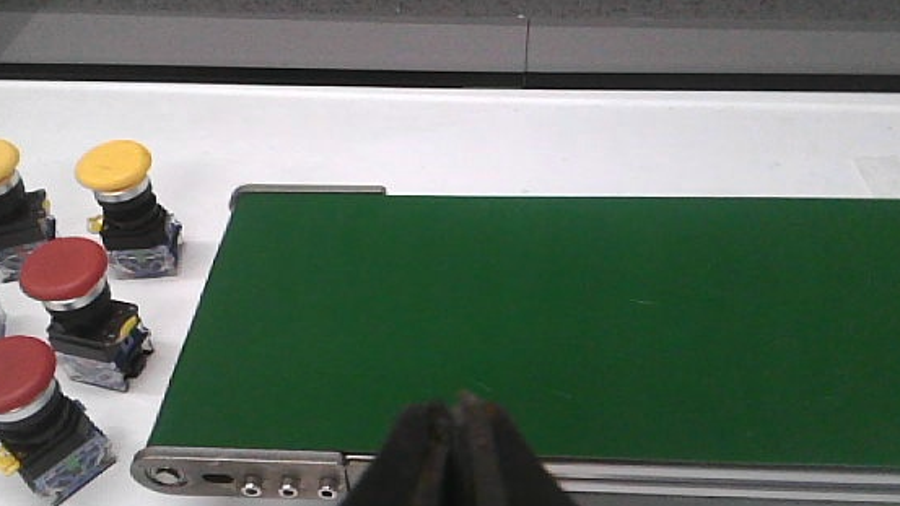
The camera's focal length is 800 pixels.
Input: width of the yellow button at (x=113, y=166)?
1. 2.3 centimetres
2. 3.6 centimetres
Output: 2
Input: need distance the yellow button at (x=113, y=166) to the red button at (x=8, y=373)
1. 36.5 centimetres
2. 26.0 centimetres
3. 18.5 centimetres
4. 13.1 centimetres
Output: 4
Input: distance from camera to the yellow button at (x=113, y=166)?
1. 11.6 centimetres
2. 41.2 centimetres
3. 27.0 centimetres
4. 17.7 centimetres
Output: 2
Input: Estimate the camera's range to the red button at (x=8, y=373).
1. 20.8 centimetres
2. 32.1 centimetres
3. 13.5 centimetres
4. 8.8 centimetres
Output: 2
